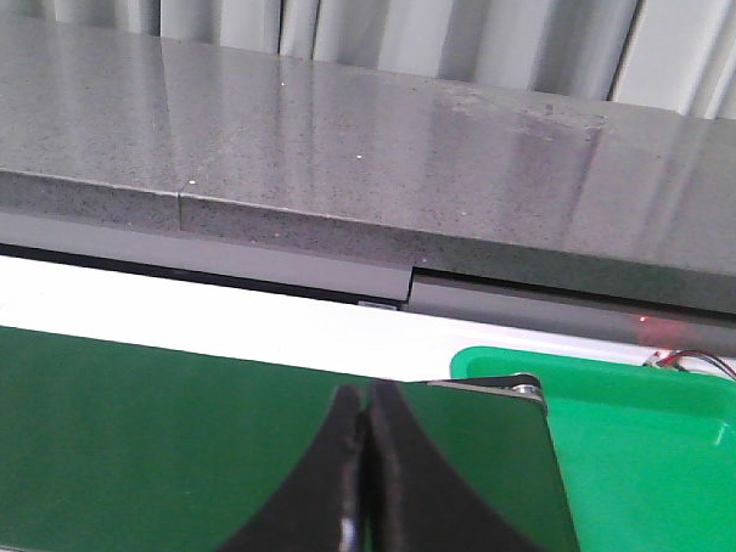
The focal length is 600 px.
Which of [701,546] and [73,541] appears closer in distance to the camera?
[73,541]

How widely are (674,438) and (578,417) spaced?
7.4 cm

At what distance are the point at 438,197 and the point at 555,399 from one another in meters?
0.23

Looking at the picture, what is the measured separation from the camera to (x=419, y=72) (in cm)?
108.4

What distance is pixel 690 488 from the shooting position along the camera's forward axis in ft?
1.44

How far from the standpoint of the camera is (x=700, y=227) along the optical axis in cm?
62.0

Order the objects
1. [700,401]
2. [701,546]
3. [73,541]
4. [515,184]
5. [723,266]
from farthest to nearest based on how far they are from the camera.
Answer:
[515,184], [723,266], [700,401], [701,546], [73,541]

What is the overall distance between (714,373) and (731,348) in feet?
0.19

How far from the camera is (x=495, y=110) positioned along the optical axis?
93.7 cm

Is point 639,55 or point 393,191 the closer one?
point 393,191

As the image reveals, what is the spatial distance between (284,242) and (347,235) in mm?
60

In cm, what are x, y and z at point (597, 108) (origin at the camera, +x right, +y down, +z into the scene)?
(39.1, -28.5, 102.5)

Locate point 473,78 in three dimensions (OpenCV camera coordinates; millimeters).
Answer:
(197, -368, 1115)

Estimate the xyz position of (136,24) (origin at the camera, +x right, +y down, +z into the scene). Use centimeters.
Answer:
(-41.5, -45.2, 107.4)

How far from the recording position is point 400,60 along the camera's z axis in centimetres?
109.0

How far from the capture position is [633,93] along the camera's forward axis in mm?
1053

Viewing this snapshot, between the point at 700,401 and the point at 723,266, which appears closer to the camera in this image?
the point at 700,401

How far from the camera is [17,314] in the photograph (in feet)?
1.70

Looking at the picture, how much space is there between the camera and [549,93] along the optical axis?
1.08m

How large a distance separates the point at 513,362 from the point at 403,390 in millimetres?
147

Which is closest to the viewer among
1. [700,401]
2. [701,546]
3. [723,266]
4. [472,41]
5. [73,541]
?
[73,541]

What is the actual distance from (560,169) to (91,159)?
521 millimetres

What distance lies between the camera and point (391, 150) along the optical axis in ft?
2.36
